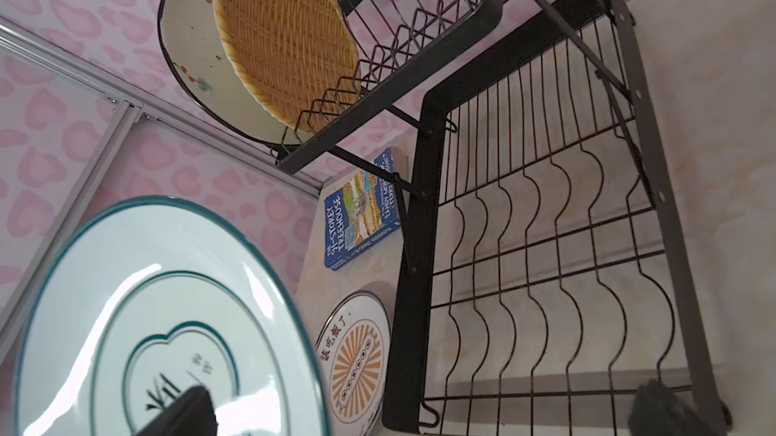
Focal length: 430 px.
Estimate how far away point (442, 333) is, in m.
0.498
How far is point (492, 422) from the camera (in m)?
0.410
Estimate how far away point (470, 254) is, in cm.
51.7
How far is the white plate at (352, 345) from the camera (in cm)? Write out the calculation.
True size ≈ 18.0 cm
Edges: (346, 298), (369, 432)
Size in pixels = √((369 - 346)² + (432 - 298)²) = 136 px
Depth = focal length × true size / size in pixels = 430 × 18.0 / 136 = 56.9 cm
